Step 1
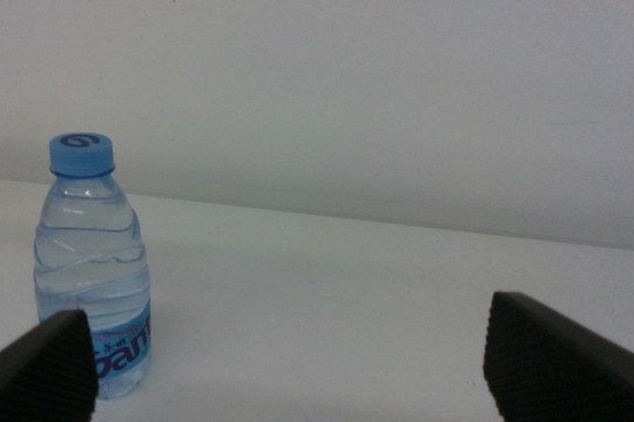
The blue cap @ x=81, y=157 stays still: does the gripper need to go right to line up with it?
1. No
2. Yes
1
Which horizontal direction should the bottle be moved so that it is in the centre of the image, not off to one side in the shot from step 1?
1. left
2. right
2
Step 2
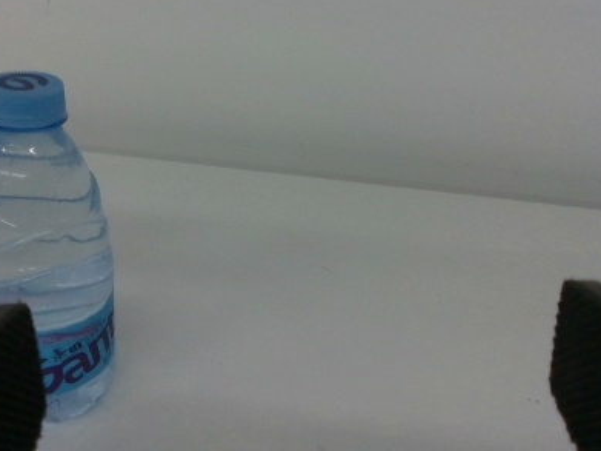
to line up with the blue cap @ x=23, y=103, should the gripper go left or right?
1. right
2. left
2
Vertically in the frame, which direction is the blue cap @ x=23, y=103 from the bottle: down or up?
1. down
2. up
2
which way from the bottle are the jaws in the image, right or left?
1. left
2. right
2
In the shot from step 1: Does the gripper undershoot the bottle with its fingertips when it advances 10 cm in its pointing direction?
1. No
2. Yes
2
